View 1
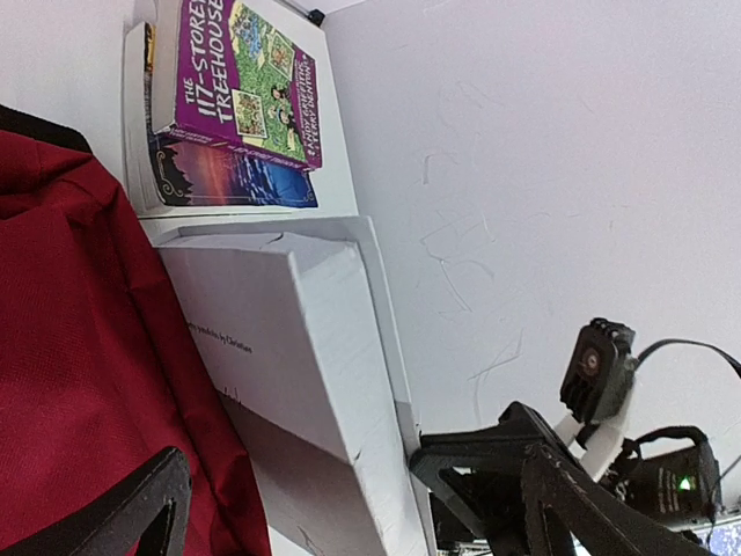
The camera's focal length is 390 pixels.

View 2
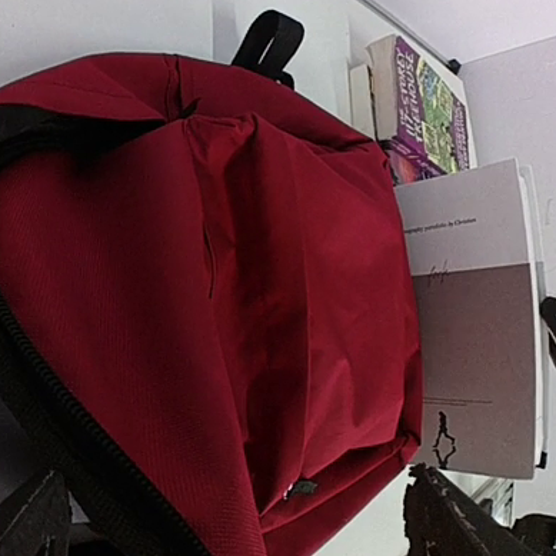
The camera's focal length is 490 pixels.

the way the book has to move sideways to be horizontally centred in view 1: right.
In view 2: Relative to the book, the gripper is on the left.
